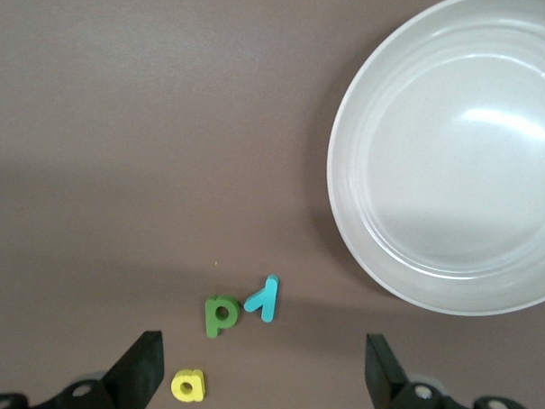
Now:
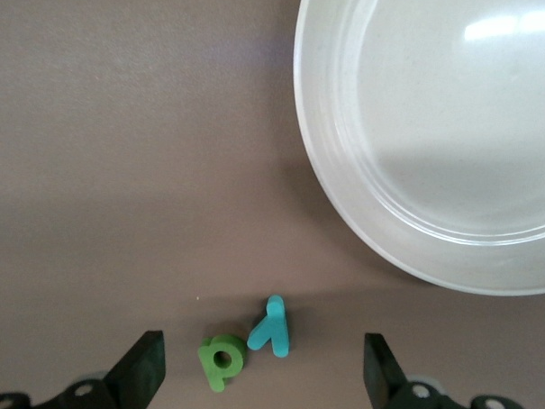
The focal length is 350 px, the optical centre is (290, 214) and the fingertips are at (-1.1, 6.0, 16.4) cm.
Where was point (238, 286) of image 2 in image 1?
[248, 261]
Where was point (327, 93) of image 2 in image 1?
[349, 154]
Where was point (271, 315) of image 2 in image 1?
[267, 288]
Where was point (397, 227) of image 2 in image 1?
[384, 257]
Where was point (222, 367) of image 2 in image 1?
[220, 319]
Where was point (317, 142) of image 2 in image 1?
[337, 197]
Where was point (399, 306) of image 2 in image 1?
[361, 304]
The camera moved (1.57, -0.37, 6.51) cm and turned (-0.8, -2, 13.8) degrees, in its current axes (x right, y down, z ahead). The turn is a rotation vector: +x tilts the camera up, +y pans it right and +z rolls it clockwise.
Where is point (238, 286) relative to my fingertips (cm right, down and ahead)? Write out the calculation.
Same point in image 1: (248, 261)
Lens distortion: small
Without the rotation = (248, 261) rotated by (0.8, 2, -13.8) degrees = (272, 263)
Shift in x = 272 - 238 = 34 px
Pixels from centre = 272 - 290 = -18 px
Depth = (focal length * move right - pixels from centre * move ahead) / shift = (350 * 1.57 - (-18) * 6.51) / 34 = (549.5 - (-117.18)) / 34 = 666.68 / 34 = 19.6 cm
Right of the camera = (x - centre x) * depth / focal length = (238 - 290) * 19.6 / 350 = -2.9 cm
Down from the camera = (y - centre y) * depth / focal length = (286 - 214) * 19.6 / 350 = 4.0 cm
From the fingertips = (right, down, depth) - fingertips = (-2.9, 4.0, 19.6) - (-1.1, 6.0, 16.4) = (-1.8, -2.0, 3.2) cm
Would the fingertips close on that exact spot? no
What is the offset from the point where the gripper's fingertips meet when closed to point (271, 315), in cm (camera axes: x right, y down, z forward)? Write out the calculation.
Same point in image 1: (267, 288)
Lens distortion: small
Without the rotation = (267, 288) rotated by (0.8, 2, -13.8) degrees = (297, 285)
Shift in y = 285 - 315 = -30 px
Pixels from centre = 285 - 214 = 71 px
Depth = (focal length * move down - pixels from centre * move ahead) / shift = (350 * (-0.37) - 71 * 6.51) / (-30) = (-129.5 - 462.21) / (-30) = -591.71 / (-30) = 19.7 cm
Right of the camera = (x - centre x) * depth / focal length = (271 - 290) * 19.7 / 350 = -1.1 cm
Down from the camera = (y - centre y) * depth / focal length = (315 - 214) * 19.7 / 350 = 5.7 cm
From the fingertips = (right, down, depth) - fingertips = (-1.1, 5.7, 19.7) - (-1.1, 6.0, 16.4) = (0.0, -0.3, 3.3) cm
Would the fingertips close on that exact spot? no
